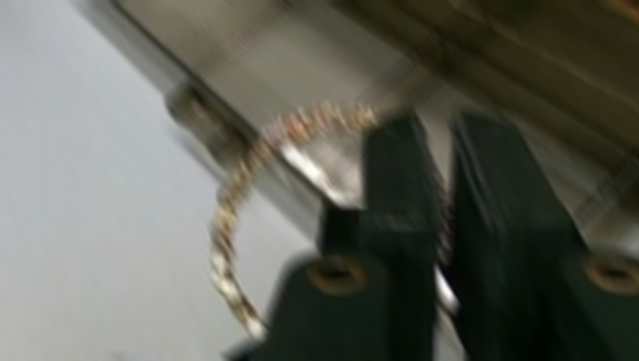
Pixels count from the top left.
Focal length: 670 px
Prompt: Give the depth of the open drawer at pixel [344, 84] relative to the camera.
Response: 23.0 cm

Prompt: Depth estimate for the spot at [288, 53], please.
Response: 24.3 cm

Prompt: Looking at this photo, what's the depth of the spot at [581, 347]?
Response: 6.3 cm

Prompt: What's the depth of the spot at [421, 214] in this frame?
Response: 7.7 cm

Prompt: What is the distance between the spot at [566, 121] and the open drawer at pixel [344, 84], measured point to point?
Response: 7.7 cm

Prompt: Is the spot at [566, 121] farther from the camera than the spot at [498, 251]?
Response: yes

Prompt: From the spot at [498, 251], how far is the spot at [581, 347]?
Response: 1.5 cm

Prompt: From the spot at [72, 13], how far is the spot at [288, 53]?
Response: 10.5 cm

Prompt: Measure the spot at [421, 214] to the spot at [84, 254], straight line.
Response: 16.5 cm

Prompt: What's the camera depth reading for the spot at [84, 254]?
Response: 21.8 cm

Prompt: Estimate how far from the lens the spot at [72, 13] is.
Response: 28.7 cm

